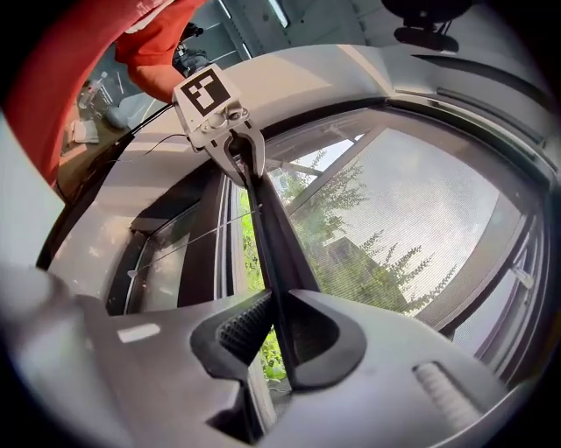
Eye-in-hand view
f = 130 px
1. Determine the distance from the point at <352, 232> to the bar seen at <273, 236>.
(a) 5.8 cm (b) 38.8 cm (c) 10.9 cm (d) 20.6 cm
b
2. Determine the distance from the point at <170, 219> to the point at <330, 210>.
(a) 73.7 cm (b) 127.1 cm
a
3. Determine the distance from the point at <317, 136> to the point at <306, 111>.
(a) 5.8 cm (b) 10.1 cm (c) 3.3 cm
b
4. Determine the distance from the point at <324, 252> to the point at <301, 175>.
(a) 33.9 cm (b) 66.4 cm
a
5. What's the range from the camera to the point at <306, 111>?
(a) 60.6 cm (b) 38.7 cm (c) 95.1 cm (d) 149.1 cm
b
